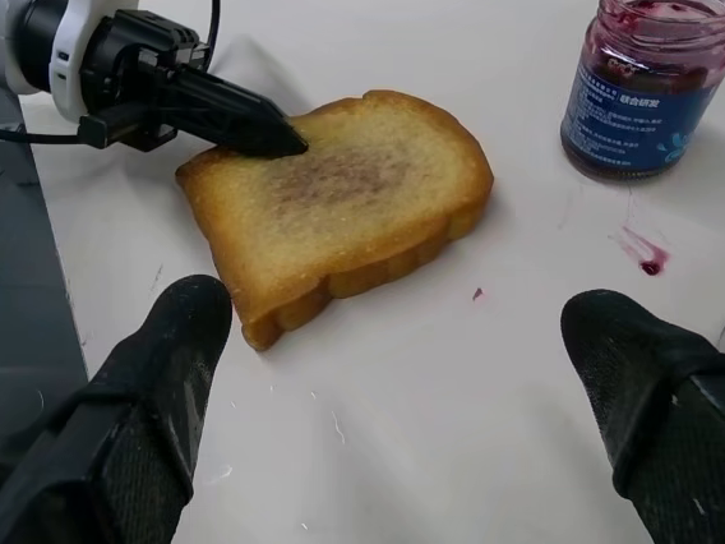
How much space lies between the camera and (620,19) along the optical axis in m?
0.201

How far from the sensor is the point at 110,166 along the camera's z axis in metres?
0.296

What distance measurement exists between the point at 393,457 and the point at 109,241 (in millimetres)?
186

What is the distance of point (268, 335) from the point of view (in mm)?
207

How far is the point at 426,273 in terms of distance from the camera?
0.230 metres

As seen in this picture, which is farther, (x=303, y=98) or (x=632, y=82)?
(x=303, y=98)

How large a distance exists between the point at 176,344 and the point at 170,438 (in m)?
0.014

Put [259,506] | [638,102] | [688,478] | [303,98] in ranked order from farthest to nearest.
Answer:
[303,98] → [638,102] → [259,506] → [688,478]

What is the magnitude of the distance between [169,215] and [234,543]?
6.64 inches

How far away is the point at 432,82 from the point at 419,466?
0.745 ft

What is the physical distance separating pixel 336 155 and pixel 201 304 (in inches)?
6.99

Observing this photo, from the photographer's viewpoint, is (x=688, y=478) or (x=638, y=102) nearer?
(x=688, y=478)

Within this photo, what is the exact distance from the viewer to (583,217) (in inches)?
9.43

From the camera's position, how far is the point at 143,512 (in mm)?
63

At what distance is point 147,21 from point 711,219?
278 mm

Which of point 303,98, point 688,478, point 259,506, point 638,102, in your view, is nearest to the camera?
point 688,478

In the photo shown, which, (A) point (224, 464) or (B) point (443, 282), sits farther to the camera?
(B) point (443, 282)

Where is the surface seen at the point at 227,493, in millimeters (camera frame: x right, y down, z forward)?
(-50, 83, 184)

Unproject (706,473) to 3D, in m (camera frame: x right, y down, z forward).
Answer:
(0.044, 0.025, 0.064)

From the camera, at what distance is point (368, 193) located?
0.235 metres

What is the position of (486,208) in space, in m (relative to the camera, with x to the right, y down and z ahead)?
(0.061, -0.031, 0.248)

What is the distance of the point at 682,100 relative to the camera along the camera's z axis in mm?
209

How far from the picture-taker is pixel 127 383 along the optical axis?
6.5 centimetres
